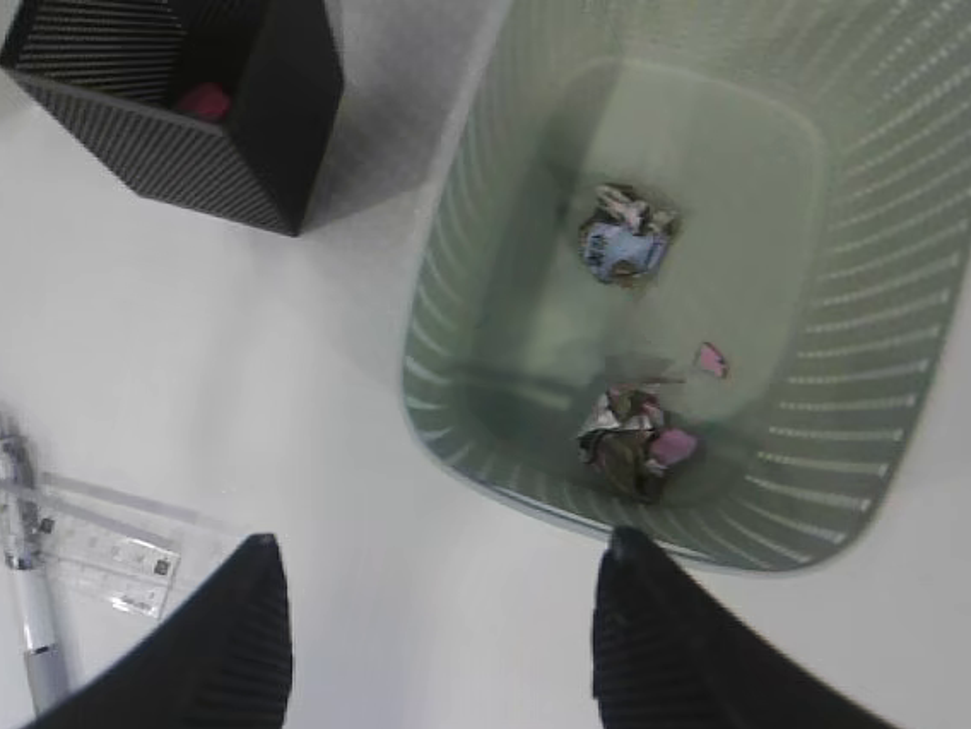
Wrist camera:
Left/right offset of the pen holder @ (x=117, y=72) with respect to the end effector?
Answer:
4in left
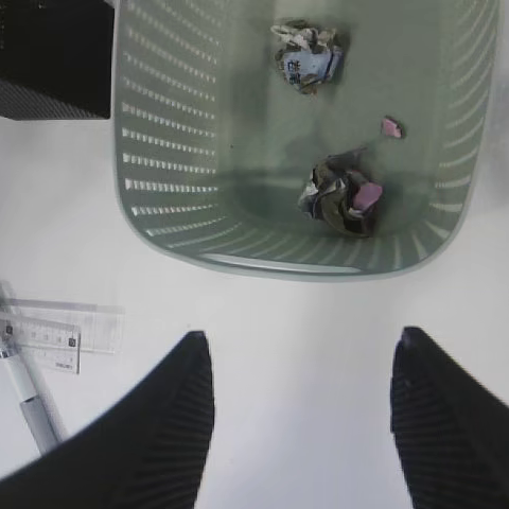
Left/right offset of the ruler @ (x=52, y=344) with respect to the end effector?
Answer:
6in left
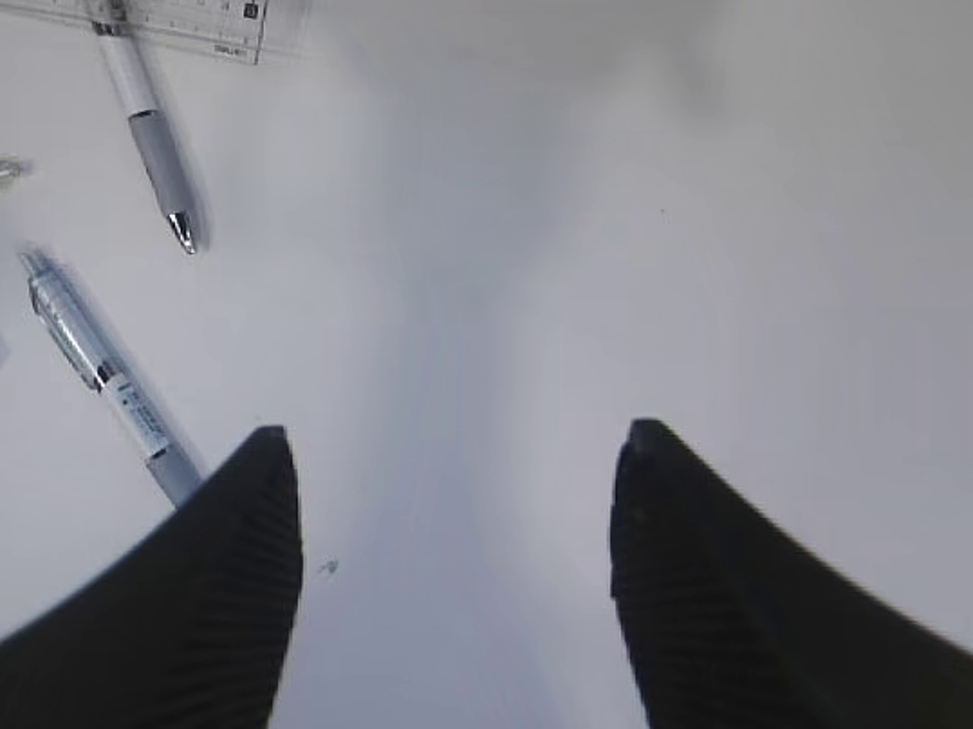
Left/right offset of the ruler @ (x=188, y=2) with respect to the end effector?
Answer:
4in left
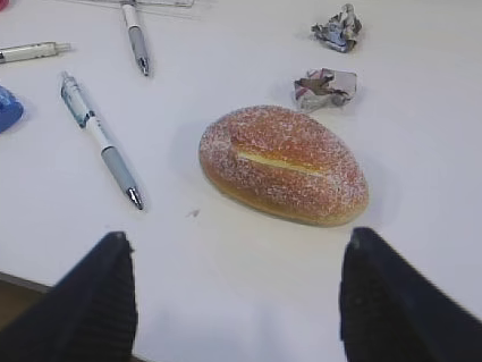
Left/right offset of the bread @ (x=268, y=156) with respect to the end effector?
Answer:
1in right
